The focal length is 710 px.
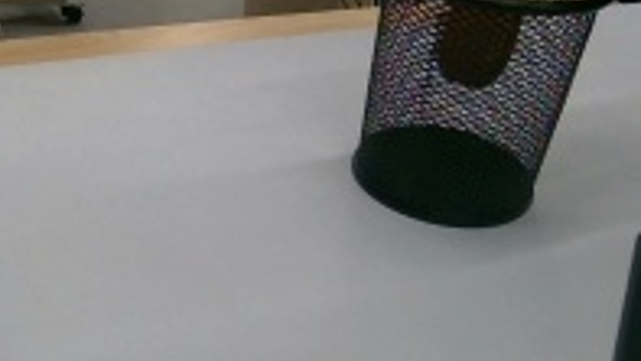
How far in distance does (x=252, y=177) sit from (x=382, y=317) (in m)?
0.102

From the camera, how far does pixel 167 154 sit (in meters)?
0.332

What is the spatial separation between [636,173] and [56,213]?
28.0 centimetres

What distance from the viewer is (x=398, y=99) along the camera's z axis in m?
0.298

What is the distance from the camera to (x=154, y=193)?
0.301m

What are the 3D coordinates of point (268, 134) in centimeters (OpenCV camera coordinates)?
(-2.8, -2.3, 36.2)

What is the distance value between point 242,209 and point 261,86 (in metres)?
0.132

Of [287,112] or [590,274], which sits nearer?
[590,274]

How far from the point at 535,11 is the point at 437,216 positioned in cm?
9.1

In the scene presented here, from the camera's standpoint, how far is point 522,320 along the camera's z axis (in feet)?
0.864

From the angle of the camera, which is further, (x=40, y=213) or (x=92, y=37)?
(x=92, y=37)

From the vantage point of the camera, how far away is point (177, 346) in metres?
0.226

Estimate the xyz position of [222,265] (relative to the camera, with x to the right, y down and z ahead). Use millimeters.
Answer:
(-38, 32, 265)

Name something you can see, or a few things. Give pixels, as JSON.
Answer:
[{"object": "mesh cup", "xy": [476, 79]}]

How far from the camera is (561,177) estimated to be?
362 millimetres

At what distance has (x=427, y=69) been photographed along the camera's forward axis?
0.285 meters

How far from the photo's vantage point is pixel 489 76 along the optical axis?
0.917 feet

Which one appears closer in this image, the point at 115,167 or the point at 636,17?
the point at 115,167
